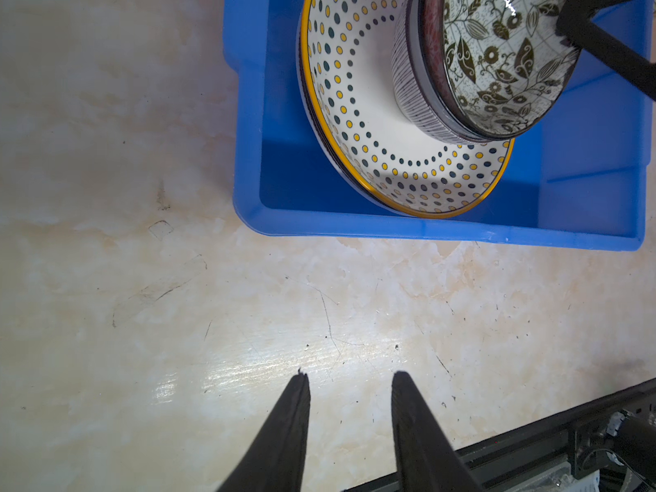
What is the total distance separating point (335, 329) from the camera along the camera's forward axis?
256 millimetres

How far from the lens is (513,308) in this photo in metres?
0.325

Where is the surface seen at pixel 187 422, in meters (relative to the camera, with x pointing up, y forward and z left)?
(-0.125, 0.223, 0.106)

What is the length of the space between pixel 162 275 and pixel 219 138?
0.105 meters

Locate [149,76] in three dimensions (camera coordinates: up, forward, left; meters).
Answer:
(0.114, 0.203, 0.127)

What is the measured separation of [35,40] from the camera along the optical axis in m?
0.184

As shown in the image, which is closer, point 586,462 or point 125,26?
point 125,26

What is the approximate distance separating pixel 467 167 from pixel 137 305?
0.288 meters

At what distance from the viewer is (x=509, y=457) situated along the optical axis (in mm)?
330

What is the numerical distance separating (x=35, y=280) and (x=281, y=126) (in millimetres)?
190

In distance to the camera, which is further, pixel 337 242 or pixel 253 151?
pixel 337 242

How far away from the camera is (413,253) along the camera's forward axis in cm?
27.7

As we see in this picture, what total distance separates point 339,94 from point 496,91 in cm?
11.7

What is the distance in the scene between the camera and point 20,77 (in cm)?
18.3

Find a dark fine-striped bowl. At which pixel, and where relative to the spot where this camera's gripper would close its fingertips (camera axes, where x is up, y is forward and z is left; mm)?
[407,85], offset (144, 74, -45)

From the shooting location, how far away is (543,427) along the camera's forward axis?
348 mm

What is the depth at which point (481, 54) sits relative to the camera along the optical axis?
0.191 m

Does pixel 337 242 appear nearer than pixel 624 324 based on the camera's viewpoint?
Yes
